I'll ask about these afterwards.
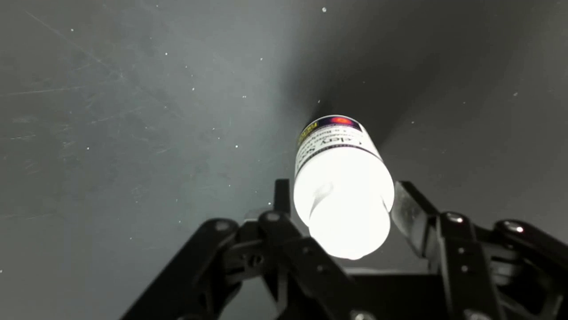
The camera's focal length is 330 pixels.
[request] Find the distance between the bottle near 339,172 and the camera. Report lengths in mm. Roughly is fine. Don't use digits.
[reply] One hundred sixty-six millimetres.
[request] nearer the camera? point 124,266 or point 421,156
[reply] Point 421,156.
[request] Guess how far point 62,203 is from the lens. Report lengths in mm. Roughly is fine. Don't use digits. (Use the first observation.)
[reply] Two hundred eighty-six millimetres.
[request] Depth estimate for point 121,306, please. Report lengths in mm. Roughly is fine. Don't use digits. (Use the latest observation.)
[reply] Three hundred thirty-seven millimetres.
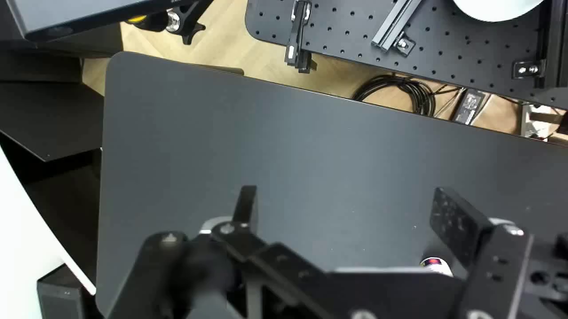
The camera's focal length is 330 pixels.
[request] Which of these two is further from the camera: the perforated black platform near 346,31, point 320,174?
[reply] Point 320,174.
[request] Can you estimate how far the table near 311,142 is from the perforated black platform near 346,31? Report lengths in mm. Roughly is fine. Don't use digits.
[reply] Two hundred twelve millimetres.
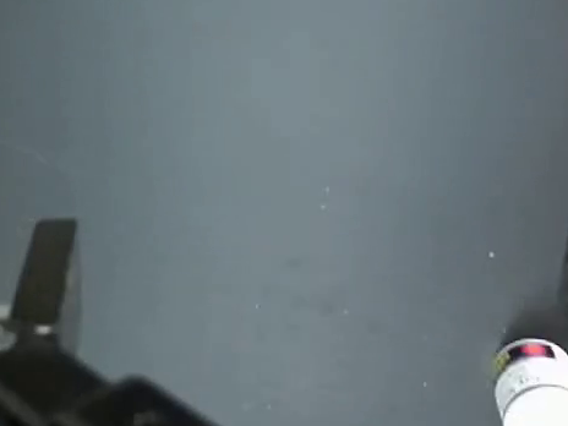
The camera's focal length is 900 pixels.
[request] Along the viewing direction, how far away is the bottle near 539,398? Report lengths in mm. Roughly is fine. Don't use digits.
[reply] Six hundred eighteen millimetres.
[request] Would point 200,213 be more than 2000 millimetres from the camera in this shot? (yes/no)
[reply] No.
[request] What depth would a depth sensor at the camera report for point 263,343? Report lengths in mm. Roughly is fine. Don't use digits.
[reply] Seven hundred four millimetres.
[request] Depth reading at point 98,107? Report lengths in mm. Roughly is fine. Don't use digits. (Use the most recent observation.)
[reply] Six hundred forty-six millimetres.
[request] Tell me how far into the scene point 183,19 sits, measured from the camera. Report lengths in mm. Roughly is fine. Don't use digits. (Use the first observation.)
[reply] Two hundred eighteen millimetres.
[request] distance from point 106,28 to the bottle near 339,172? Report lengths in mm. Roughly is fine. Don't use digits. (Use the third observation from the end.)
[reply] One hundred eighty-seven millimetres.
